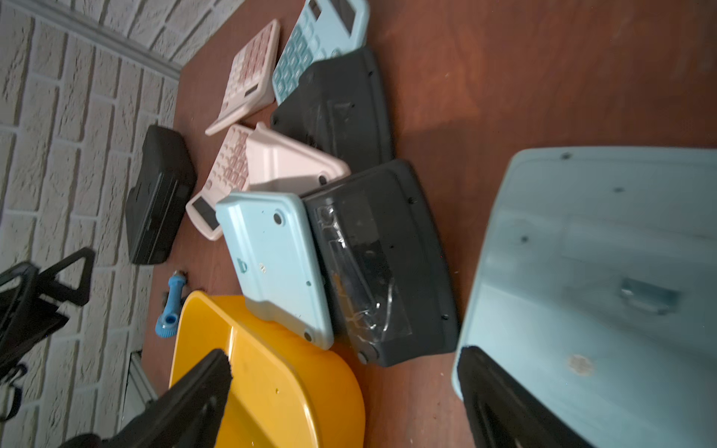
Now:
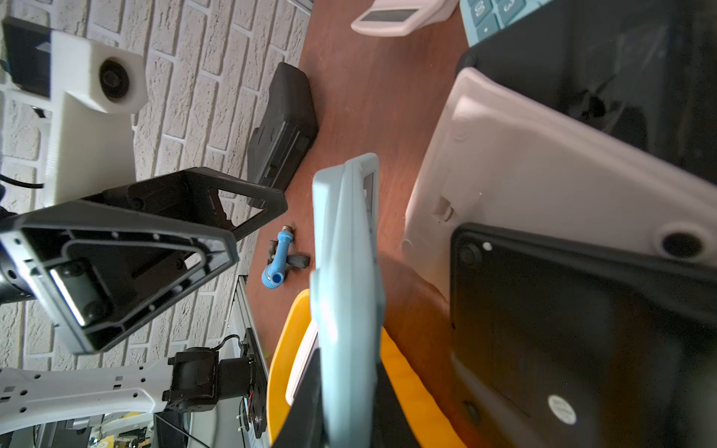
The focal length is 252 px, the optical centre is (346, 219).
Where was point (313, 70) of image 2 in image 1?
[186, 129]
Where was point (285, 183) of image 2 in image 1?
[174, 229]
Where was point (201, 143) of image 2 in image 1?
[62, 212]
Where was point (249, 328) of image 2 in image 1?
[149, 401]
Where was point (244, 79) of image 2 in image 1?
[112, 143]
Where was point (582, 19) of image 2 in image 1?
[305, 93]
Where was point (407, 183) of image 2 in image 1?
hidden
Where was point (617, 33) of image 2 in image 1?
[313, 99]
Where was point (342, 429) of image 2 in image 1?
moved
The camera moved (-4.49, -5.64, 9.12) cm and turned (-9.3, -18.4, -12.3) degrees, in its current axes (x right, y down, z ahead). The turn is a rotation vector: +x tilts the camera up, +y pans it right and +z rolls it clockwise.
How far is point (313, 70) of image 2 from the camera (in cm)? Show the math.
Same point in image 1: (186, 129)
Lens distortion: small, but non-square pixels can throw off triangulation
Depth by eye ~ 50.0 cm
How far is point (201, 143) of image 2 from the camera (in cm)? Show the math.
Same point in image 1: (62, 212)
Lens distortion: small
With the camera's turn undone = (62, 212) rotated by (9.3, 18.4, 12.3) degrees = (204, 136)
Parallax in y = 136 - 143 = -7 px, too small to triangulate
Depth by eye ~ 62.3 cm
